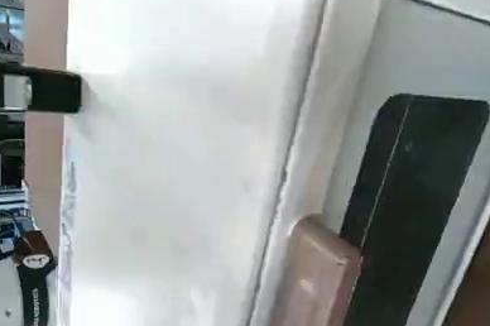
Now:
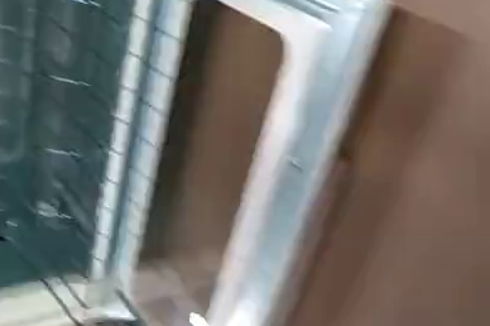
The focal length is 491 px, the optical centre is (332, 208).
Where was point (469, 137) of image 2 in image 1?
out of view
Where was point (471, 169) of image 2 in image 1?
out of view
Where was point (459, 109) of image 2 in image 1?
out of view
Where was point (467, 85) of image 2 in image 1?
out of view
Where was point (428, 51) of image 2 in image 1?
out of view
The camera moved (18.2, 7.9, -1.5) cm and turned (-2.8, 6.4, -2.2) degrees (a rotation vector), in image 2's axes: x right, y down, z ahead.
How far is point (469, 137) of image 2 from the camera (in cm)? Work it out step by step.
Match in image 1: out of view, so can't triangulate
Estimated depth ≈ 20.2 cm
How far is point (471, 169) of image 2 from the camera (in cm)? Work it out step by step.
Match in image 1: out of view, so can't triangulate
Estimated depth ≈ 20.2 cm
